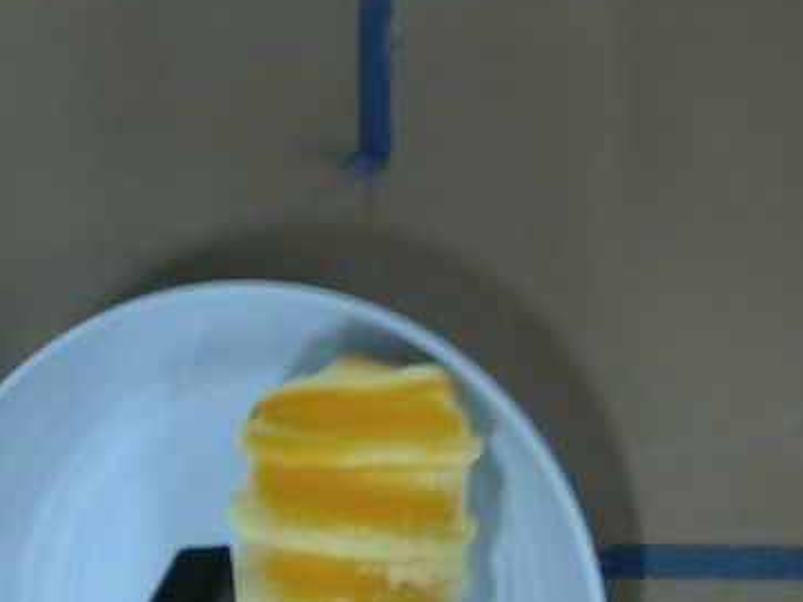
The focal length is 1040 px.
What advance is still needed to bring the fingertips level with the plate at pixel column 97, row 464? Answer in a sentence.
The forward distance from the fingertips along the gripper's axis to the plate at pixel column 97, row 464 is 13.6 centimeters.
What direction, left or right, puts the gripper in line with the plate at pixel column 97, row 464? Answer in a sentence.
The side of the gripper that the plate at pixel column 97, row 464 is on is the left.
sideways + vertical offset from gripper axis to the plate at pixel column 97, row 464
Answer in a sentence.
Aligning the claw with the plate at pixel column 97, row 464 in the tool frame takes 12.0 centimeters left and 3.6 centimeters down.
